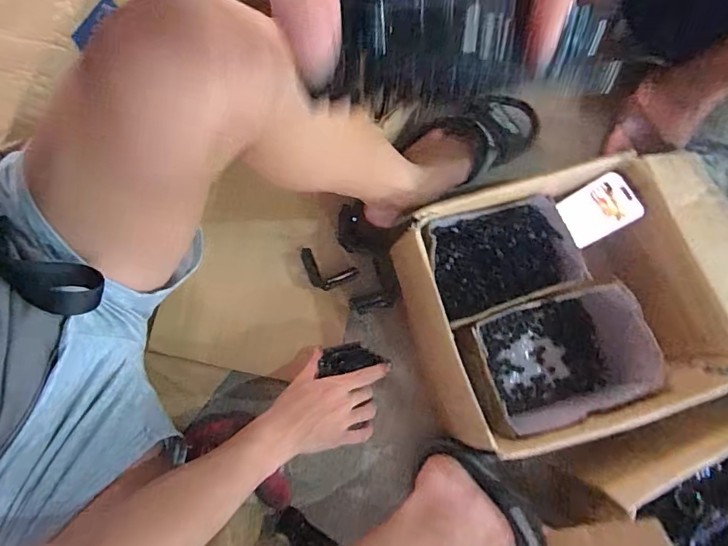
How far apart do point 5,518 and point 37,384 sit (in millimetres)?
123

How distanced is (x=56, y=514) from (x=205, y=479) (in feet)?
0.445

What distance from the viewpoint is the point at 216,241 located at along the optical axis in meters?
0.635

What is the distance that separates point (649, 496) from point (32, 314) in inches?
26.02

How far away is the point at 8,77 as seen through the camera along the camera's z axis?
493 millimetres

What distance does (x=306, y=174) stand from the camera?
0.456 metres

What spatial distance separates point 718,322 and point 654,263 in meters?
0.103

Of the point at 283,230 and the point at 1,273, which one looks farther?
the point at 283,230

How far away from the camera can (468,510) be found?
0.541 m

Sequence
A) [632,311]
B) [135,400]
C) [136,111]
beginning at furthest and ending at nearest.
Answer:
[632,311] → [135,400] → [136,111]

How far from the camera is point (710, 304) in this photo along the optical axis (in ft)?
1.946

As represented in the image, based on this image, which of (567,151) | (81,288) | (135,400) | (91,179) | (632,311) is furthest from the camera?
(567,151)

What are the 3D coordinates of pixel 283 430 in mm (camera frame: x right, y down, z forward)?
(-92, 179, 513)

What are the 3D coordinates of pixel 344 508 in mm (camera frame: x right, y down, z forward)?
(-28, 314, 609)

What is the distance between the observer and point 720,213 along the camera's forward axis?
613 mm

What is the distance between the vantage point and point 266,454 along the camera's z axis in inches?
19.00

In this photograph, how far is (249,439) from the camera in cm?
49.0

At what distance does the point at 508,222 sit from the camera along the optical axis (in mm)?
629

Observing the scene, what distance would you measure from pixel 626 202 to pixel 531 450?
1.137ft

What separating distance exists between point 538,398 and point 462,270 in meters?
0.209

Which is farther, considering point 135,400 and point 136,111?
point 135,400

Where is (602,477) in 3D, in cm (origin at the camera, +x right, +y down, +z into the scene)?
(27.8, 24.1, 56.5)

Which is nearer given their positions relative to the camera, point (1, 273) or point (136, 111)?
point (136, 111)
